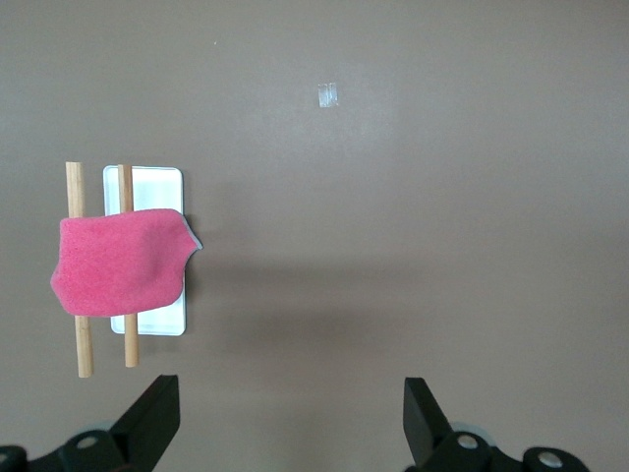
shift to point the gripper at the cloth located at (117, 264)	20.9 centimetres to the left, then 1.4 centimetres up.
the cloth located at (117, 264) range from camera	41.4 centimetres.
